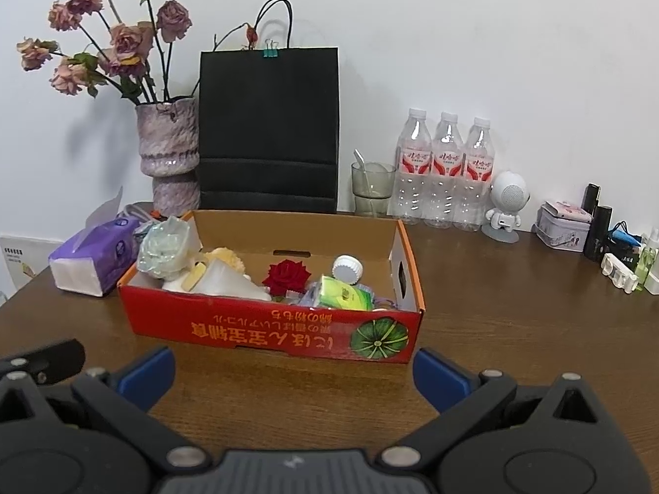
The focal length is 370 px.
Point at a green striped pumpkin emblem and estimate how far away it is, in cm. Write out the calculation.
Pixel: (378, 340)
Opposite edges: (350, 338), (409, 338)
Size in the image = 409 − 350 = 59 px
Physical size ≈ 6.0 cm
Distance = focal length × physical size ÷ size in the image = 370 × 6.0 ÷ 59 = 37.6 cm
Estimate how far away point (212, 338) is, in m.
0.390
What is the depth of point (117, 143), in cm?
79.4
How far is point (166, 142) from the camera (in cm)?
64.1
